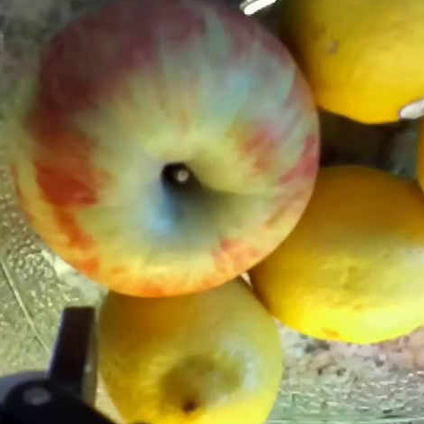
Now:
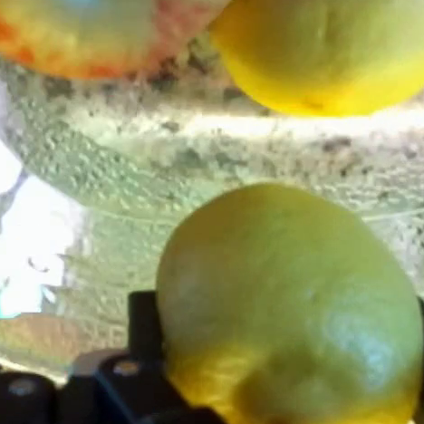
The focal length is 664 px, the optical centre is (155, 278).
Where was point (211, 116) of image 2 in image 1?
hidden
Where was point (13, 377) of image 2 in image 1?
on the gripper
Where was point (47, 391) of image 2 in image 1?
on the gripper
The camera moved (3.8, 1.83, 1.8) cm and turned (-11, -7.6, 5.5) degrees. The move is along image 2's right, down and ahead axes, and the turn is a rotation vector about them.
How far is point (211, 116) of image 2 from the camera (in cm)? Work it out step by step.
In image 1: hidden, so can't triangulate
Estimated depth ≈ 25.6 cm
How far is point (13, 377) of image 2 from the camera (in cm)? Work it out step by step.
In image 1: it moves with the camera, so can't triangulate
Estimated depth ≈ 11.6 cm
